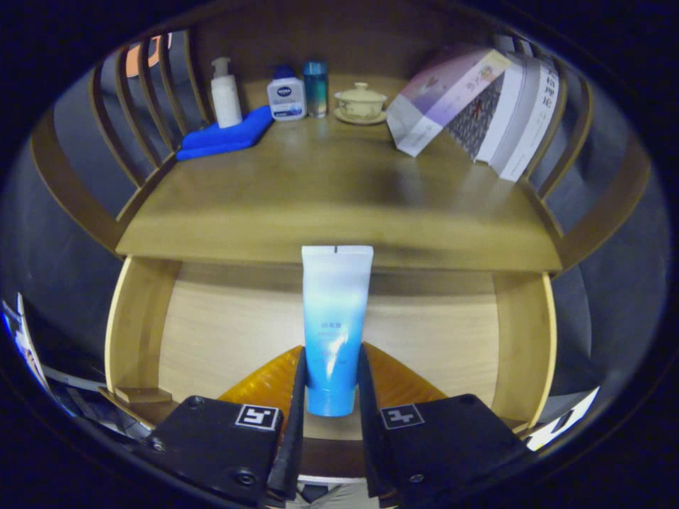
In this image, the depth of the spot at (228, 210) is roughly 20 cm.
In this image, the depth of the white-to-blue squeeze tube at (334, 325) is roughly 12 cm.
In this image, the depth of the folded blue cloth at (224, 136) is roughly 26 cm.
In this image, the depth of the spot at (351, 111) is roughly 28 cm.
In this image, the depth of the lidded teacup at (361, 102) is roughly 26 cm.
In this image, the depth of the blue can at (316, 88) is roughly 28 cm.
